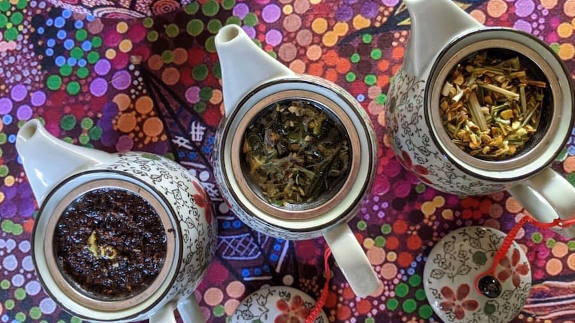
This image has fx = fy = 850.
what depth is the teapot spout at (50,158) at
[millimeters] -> 462mm
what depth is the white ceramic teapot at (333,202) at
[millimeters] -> 459mm
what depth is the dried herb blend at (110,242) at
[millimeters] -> 469mm
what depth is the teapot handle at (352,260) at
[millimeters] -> 444mm
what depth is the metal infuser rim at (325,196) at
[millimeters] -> 469mm
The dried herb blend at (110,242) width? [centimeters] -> 6.2cm
